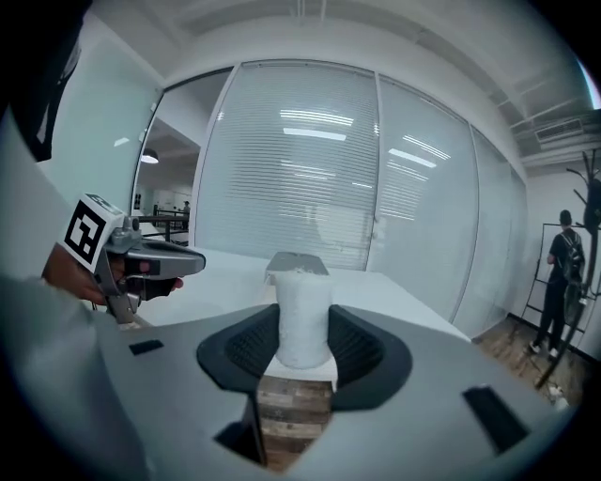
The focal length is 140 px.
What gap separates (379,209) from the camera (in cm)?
74.0

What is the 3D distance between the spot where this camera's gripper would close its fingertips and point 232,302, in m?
0.325

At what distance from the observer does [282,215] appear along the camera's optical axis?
775 millimetres

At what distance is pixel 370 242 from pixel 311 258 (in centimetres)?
39.0

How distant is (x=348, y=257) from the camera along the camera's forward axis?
784mm

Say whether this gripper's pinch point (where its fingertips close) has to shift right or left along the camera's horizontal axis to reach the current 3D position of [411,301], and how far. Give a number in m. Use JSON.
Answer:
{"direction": "right", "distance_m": 0.427}

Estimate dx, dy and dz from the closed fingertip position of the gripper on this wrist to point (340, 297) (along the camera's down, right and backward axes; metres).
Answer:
(0.154, 0.134, -0.352)

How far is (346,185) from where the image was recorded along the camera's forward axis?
74.7cm

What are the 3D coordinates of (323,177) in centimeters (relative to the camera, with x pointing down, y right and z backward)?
(-33.6, 11.1, -74.8)

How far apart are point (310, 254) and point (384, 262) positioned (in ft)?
1.471

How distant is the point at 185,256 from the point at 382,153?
0.992 m

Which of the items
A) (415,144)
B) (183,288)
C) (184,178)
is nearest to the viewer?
(183,288)

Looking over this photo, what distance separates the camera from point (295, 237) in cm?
78.3

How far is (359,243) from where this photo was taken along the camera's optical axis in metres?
0.774

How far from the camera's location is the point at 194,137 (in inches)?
94.88

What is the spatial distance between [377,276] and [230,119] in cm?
133.7

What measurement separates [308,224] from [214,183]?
63.1 cm

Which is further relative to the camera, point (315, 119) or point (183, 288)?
point (315, 119)

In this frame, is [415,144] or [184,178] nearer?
[415,144]

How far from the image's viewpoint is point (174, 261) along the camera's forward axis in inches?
5.13

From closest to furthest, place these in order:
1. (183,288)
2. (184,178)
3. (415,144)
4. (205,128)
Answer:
(183,288) → (415,144) → (205,128) → (184,178)

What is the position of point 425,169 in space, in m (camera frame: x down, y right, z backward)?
(-0.451, 0.812, -0.711)

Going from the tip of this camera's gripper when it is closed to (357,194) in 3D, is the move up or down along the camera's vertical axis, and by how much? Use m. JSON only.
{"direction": "up", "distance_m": 0.292}

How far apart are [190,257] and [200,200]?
0.834m

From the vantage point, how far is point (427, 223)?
74.1cm

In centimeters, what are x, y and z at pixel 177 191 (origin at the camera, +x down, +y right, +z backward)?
(-126.9, -346.9, -301.1)

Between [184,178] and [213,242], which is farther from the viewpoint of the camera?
[184,178]
